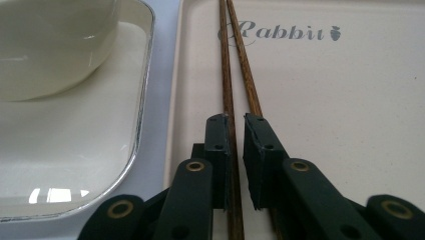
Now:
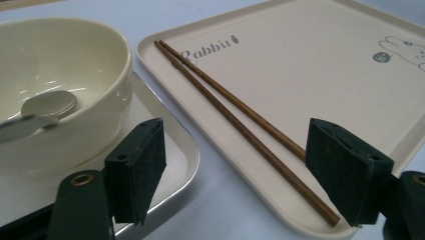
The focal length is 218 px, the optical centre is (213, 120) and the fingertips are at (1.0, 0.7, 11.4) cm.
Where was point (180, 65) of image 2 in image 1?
[226, 37]
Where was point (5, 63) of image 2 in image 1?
out of view
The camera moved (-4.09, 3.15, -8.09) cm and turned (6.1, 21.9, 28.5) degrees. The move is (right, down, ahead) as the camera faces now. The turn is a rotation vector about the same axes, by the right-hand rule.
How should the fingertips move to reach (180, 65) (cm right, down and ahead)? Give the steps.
In image 1: (226, 37)
Lens distortion: small
With the camera's turn undone = (226, 37) rotated by (-6.1, -21.9, -28.5) degrees = (106, 81)
Parallax in x = 106 - 180 = -74 px
Pixels from centre = 106 - 213 = -107 px
Depth = (focal length · move right - pixels from centre · move ahead) / parallax = (218 · (-4.09) - (-107) · (-8.09)) / (-74) = (-891.62 - 865.63) / (-74) = -1757.25 / (-74) = 23.7 cm
Right of the camera = (x - centre x) · depth / focal length = (180 - 213) · 23.7 / 218 = -3.6 cm
Down from the camera = (y - centre y) · depth / focal length = (65 - 120) · 23.7 / 218 = -6.0 cm
From the fingertips = (right, down, depth) - fingertips = (-3.6, -6.0, 23.7) - (1.0, 0.7, 11.4) = (-4.6, -6.7, 12.3) cm
Is that point where the fingertips would close? no
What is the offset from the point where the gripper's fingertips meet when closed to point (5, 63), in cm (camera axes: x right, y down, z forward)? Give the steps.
In image 1: out of view, so can't triangulate
Depth ≈ 15.6 cm
Right of the camera = (x - centre x) · depth / focal length = (5 - 213) · 15.6 / 218 = -14.9 cm
Down from the camera = (y - centre y) · depth / focal length = (63 - 120) · 15.6 / 218 = -4.1 cm
From the fingertips = (right, down, depth) - fingertips = (-14.9, -4.1, 15.6) - (1.0, 0.7, 11.4) = (-15.9, -4.8, 4.2) cm
Is that point where the fingertips would close? no
